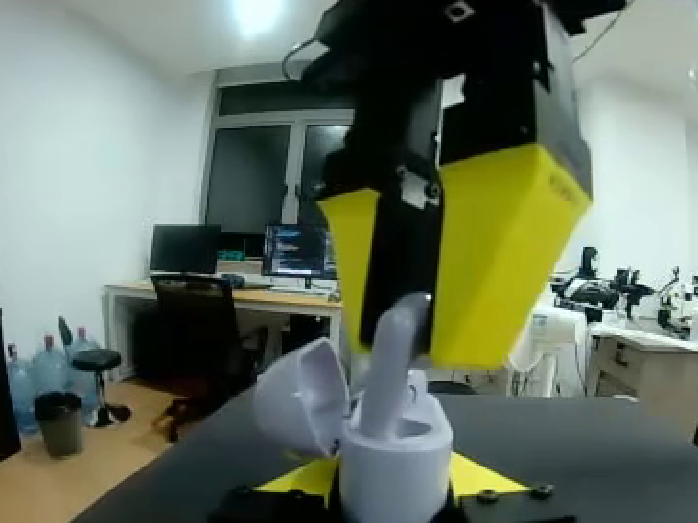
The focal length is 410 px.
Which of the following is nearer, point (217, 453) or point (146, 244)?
point (217, 453)

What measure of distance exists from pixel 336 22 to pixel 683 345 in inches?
66.23

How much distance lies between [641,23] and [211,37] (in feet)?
9.297

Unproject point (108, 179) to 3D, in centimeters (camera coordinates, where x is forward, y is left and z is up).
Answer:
(238.9, 166.2, 59.9)

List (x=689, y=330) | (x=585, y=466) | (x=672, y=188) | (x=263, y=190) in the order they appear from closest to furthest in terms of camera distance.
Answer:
1. (x=585, y=466)
2. (x=689, y=330)
3. (x=672, y=188)
4. (x=263, y=190)

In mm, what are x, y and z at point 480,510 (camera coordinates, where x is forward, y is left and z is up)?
(70, -27, -52)

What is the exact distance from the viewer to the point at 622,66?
2.191 metres

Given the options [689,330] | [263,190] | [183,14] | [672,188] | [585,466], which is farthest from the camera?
[263,190]

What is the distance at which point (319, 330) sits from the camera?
2262 mm

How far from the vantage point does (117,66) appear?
7.478ft

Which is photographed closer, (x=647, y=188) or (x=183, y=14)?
(x=183, y=14)

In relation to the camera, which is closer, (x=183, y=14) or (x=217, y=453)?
(x=217, y=453)

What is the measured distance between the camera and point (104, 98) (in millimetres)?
2230

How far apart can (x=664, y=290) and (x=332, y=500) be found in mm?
2853

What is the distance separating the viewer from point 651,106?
2.328m

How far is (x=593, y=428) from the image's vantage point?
47.0 cm

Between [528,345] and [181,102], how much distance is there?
3.240 m

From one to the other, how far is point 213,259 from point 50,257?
114.2cm

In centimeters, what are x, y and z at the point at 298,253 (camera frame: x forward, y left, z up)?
(257.2, 32.5, 5.1)

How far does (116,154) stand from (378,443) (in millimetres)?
2990

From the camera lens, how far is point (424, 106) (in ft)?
0.330

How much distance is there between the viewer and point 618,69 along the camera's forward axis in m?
2.260

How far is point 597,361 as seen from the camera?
62.10 inches
